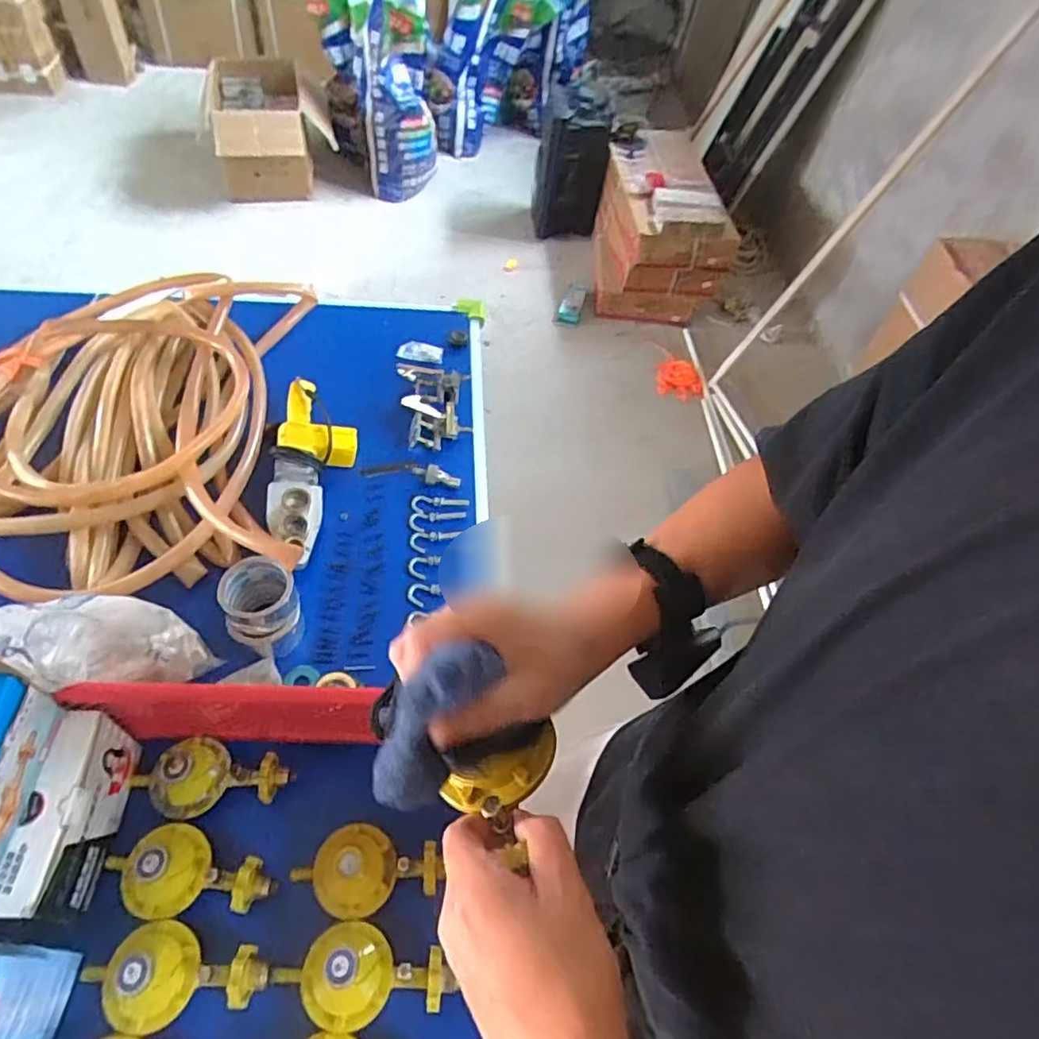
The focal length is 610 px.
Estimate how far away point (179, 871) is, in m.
0.581
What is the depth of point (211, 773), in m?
0.637
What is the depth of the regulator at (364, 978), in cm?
57.0
